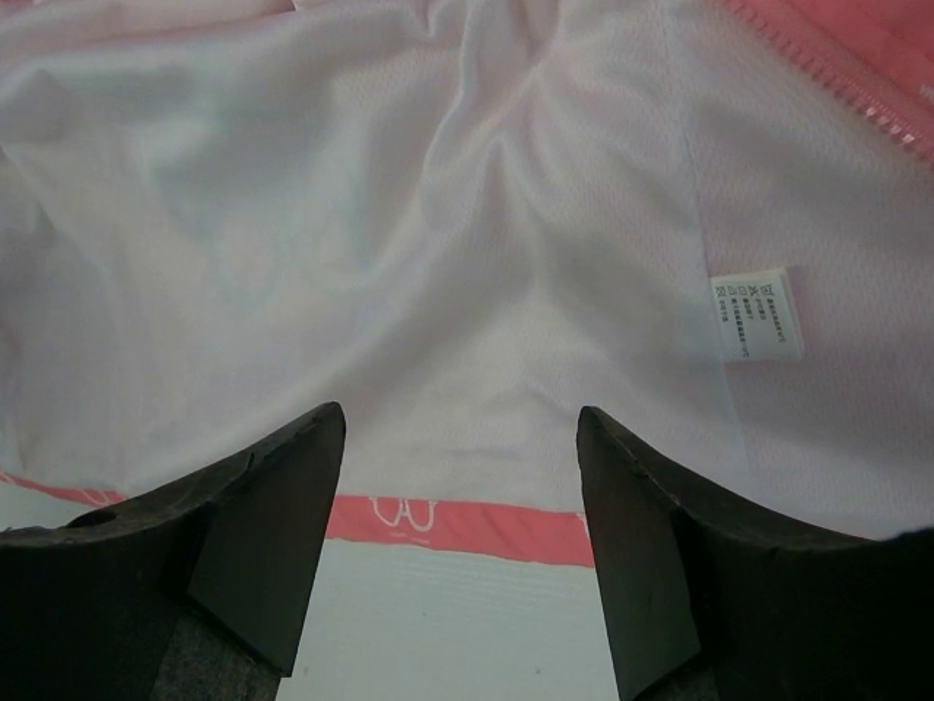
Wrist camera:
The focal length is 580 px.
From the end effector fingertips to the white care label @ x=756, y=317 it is 9.3cm.
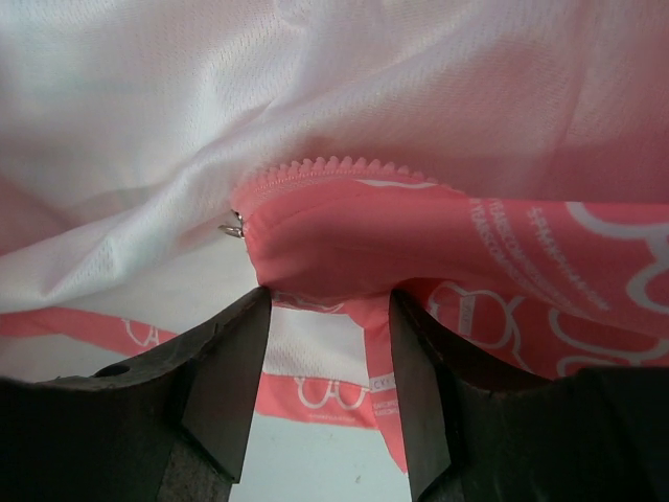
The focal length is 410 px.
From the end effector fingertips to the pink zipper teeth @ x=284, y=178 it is 4.8cm.
